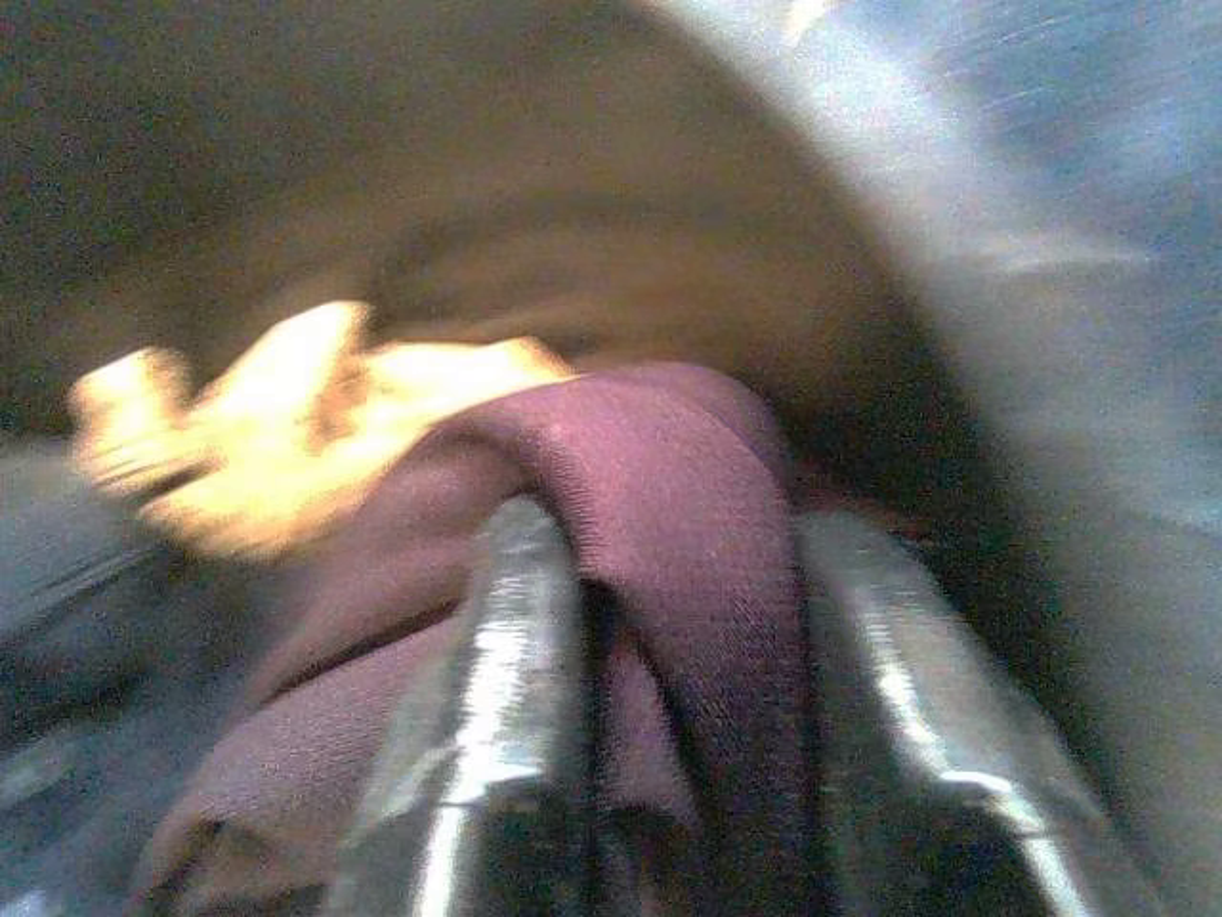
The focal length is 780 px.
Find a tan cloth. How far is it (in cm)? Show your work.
Location: (287, 430)
Edges: (97, 481), (564, 363)
Apparent size = √((564 − 97)² + (481 − 363)²) = 482 px
Actual size ≈ 13.3 cm
Depth = focal length × actual size ÷ apparent size = 780 × 13.3 ÷ 482 = 21.5 cm
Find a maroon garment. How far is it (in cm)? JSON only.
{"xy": [650, 497], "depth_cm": 8.2}
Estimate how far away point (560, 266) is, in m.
0.217
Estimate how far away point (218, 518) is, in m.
0.218
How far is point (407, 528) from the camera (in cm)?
10.3
